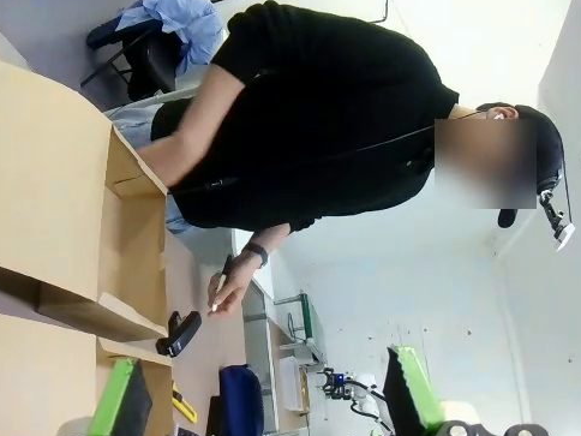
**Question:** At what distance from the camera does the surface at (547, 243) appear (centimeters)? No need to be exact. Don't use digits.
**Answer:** three hundred four centimetres

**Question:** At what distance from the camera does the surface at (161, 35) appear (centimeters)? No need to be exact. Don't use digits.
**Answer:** two hundred twenty-three centimetres

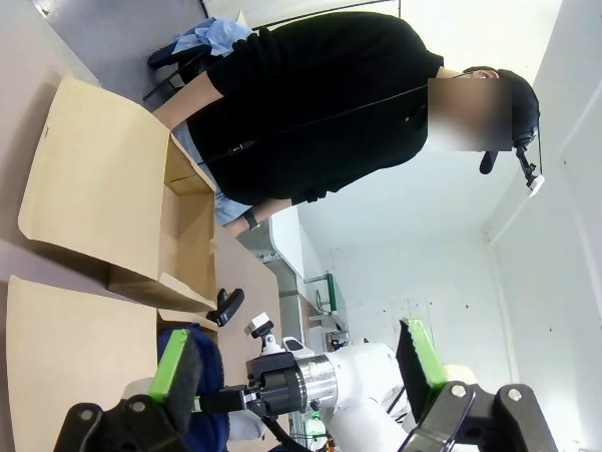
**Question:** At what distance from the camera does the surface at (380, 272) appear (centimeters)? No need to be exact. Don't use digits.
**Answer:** four hundred ten centimetres

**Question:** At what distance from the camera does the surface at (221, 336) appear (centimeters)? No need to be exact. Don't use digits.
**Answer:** seventy-seven centimetres

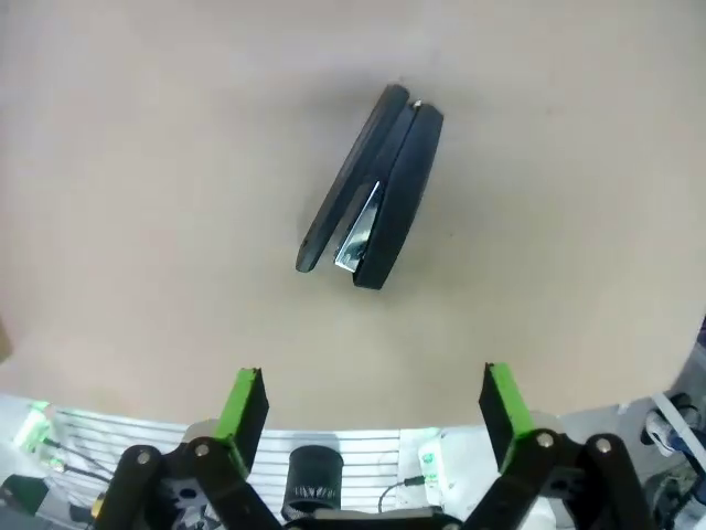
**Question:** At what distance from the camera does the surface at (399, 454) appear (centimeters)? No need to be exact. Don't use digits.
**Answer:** fifty-one centimetres

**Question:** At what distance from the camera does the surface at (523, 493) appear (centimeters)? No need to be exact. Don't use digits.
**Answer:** seven centimetres

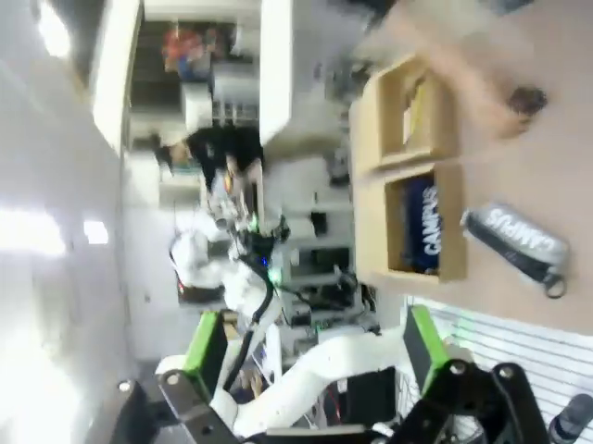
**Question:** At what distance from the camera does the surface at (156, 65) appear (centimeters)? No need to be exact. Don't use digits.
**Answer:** four hundred seventy-two centimetres

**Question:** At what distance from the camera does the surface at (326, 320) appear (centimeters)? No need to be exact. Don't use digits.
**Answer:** two hundred forty-nine centimetres

